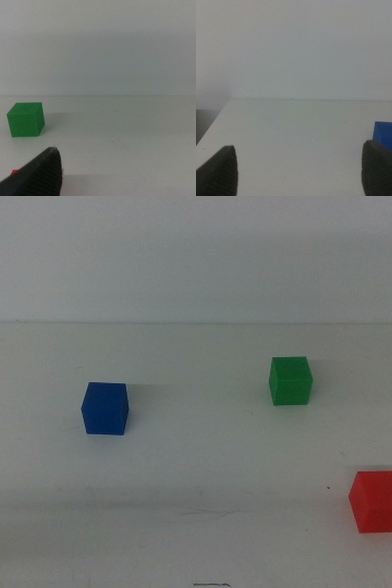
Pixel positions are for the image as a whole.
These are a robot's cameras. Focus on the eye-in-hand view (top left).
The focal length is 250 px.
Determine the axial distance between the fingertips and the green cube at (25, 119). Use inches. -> 12.5 inches.
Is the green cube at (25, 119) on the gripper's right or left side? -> Left.
